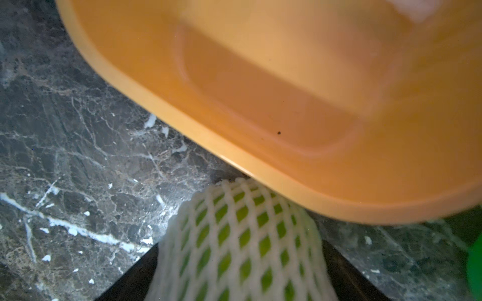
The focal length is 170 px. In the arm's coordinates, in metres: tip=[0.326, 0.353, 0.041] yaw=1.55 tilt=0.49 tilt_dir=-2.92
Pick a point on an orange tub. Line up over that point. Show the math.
Orange tub: pixel (330, 94)
Where the gripper would land: (243, 232)
Offset right in the image ~ 0.054 m
Offset up in the image ~ 0.085 m
Image right, in the arm's axes = (cos(yaw), sin(yaw)) = (cos(1.55), sin(1.55)) = (0.021, 1.000)
Image up, in the arm's axes = (-sin(yaw), cos(yaw)) = (-1.000, 0.021)
Move = offset right * image right + offset up * image up = 0.054 * (0.021, 1.000) + 0.085 * (-1.000, 0.021) = (-0.084, 0.056) m
New position = tip + move = (0.326, 0.353) + (-0.084, 0.056) = (0.242, 0.409) m
Distance to move = sqrt((-0.084)**2 + 0.056**2) = 0.101 m
Lined up to begin with (within 0.02 m)? 0.101 >= 0.02, so no
